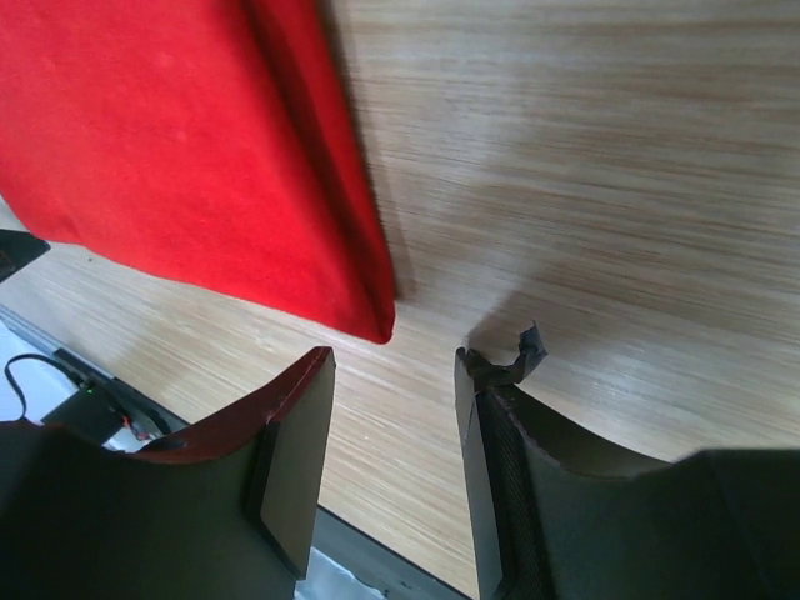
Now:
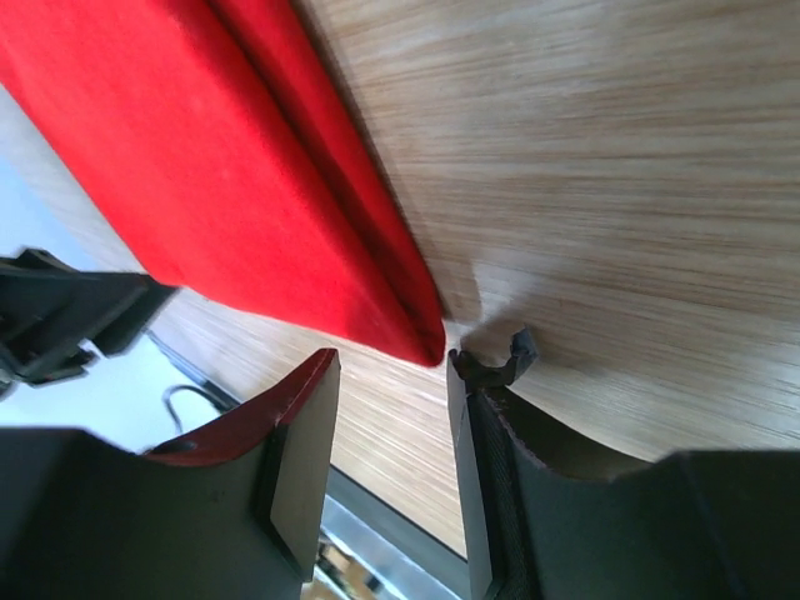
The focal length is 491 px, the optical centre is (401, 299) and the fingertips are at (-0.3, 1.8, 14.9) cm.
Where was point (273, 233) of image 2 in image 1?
[226, 202]
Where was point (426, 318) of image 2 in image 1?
[382, 299]
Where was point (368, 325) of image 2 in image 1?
[323, 303]
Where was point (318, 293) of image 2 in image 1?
[267, 266]
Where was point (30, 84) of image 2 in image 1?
out of view
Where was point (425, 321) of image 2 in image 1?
[381, 302]
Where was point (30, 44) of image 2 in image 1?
out of view
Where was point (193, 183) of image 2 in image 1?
[129, 138]
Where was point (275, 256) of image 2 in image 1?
[222, 226]
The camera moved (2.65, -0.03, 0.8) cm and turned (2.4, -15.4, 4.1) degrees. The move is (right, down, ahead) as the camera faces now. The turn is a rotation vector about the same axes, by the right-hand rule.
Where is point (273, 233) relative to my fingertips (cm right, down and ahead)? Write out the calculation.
Same point in image 1: (226, 202)
Lens distortion: small
With the camera's turn undone = (226, 202) rotated by (-2.4, 15.4, -4.1) degrees = (360, 236)
Parallax in x = 360 - 273 = 87 px
Pixels from centre = 360 - 401 = -41 px
Depth = (focal length * move right - pixels from centre * move ahead) / parallax = (491 * 2.65 - (-41) * 0.8) / 87 = (1301.15 - (-32.8)) / 87 = 1333.95 / 87 = 15.3 cm
Right of the camera = (x - centre x) * depth / focal length = (273 - 401) * 15.3 / 491 = -4.0 cm
Down from the camera = (y - centre y) * depth / focal length = (233 - 299) * 15.3 / 491 = -2.1 cm
Offset = (right, down, depth) - fingertips = (-4.0, -2.1, 15.3) - (-0.3, 1.8, 14.9) = (-3.7, -3.9, 0.4) cm
Between the fingers? no
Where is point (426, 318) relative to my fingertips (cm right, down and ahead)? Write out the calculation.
Same point in image 1: (382, 299)
Lens distortion: small
With the camera's turn undone = (382, 299) rotated by (-2.4, 15.4, -4.1) degrees = (517, 317)
Parallax in x = 517 - 426 = 91 px
Pixels from centre = 517 - 401 = 116 px
Depth = (focal length * move right - pixels from centre * move ahead) / parallax = (491 * 2.65 - 116 * 0.8) / 91 = (1301.15 - 92.8) / 91 = 1208.35 / 91 = 13.3 cm
Right of the camera = (x - centre x) * depth / focal length = (426 - 401) * 13.3 / 491 = 0.7 cm
Down from the camera = (y - centre y) * depth / focal length = (318 - 299) * 13.3 / 491 = 0.5 cm
Offset = (right, down, depth) - fingertips = (0.7, 0.5, 13.3) - (-0.3, 1.8, 14.9) = (1.0, -1.3, -1.6) cm
Between the fingers? no
